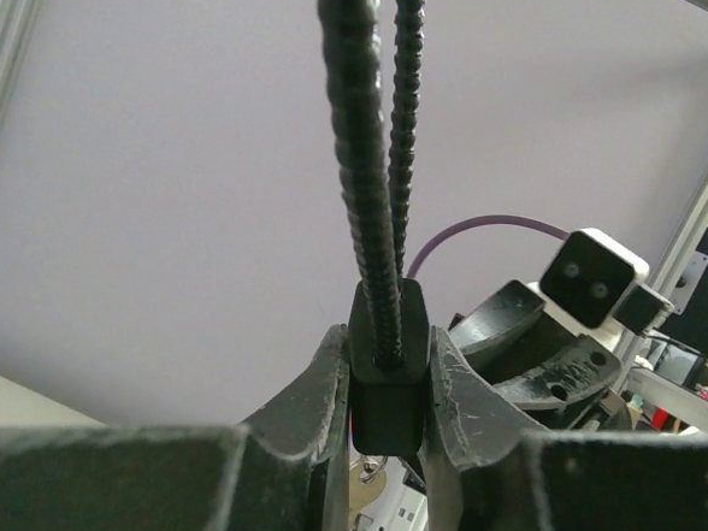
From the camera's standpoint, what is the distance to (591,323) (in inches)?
10.00

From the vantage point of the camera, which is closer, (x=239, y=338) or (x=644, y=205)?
(x=644, y=205)

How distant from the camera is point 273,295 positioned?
839 millimetres

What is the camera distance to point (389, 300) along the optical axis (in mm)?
92

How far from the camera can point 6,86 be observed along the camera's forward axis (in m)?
0.841

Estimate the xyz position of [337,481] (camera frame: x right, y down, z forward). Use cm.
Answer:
(-0.2, 3.2, 7.7)

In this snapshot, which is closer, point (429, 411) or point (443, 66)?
point (429, 411)

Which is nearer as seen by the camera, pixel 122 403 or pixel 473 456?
pixel 473 456

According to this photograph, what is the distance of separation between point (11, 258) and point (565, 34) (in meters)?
0.932

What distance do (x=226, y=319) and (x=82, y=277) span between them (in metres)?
0.246

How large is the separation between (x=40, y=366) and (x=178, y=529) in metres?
1.022

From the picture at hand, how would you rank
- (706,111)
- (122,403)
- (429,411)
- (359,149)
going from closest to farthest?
(359,149) < (429,411) < (706,111) < (122,403)

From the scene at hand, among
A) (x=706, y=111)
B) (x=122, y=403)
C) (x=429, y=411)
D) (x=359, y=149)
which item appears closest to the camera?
(x=359, y=149)

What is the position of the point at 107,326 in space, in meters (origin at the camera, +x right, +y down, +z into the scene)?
(-0.400, 0.101, 0.883)

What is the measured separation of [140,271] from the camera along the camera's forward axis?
2.836 ft

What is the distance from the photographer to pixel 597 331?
254 mm

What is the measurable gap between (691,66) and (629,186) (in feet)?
0.620

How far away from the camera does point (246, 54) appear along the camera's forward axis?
79.5cm

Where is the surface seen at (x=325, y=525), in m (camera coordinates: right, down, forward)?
(-0.003, 0.032, 0.063)

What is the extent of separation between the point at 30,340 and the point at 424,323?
0.962 m

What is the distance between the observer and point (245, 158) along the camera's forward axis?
0.817 metres

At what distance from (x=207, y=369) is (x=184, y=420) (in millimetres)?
99

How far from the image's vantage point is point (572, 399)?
0.676 ft
